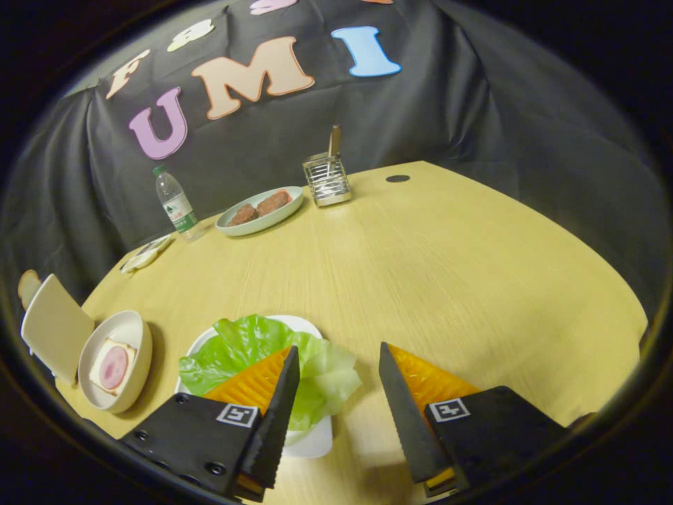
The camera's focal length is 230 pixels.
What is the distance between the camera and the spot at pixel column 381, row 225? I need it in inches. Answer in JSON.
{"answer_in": 13.2}
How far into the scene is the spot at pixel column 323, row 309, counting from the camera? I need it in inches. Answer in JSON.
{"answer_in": 8.5}
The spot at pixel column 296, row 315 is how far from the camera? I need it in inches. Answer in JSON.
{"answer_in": 8.5}
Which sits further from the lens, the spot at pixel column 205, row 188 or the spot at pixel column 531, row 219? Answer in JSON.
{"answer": "spot at pixel column 205, row 188"}
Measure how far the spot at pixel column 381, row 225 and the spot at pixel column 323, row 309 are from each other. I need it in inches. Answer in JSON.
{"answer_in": 7.1}
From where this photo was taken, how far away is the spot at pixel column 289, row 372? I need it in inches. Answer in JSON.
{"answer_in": 4.4}
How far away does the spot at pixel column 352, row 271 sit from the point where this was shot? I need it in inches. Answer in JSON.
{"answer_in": 10.2}
